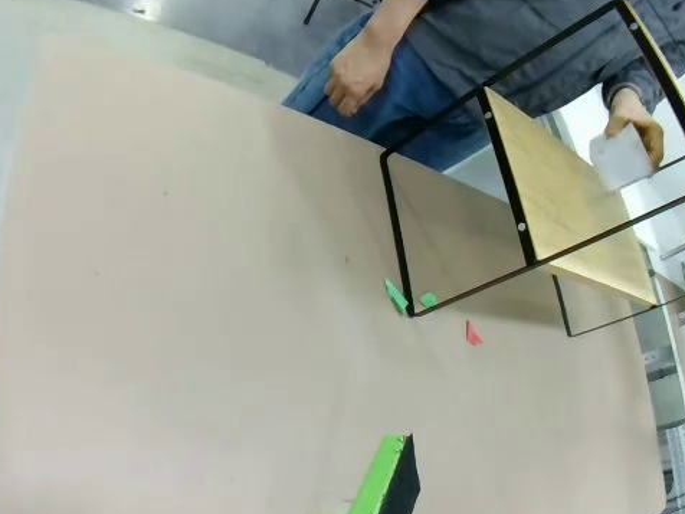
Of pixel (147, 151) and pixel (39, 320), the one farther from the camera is pixel (147, 151).
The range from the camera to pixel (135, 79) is 46.4 cm.
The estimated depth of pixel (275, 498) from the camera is 38.6 cm.
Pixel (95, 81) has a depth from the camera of 42.5 cm.
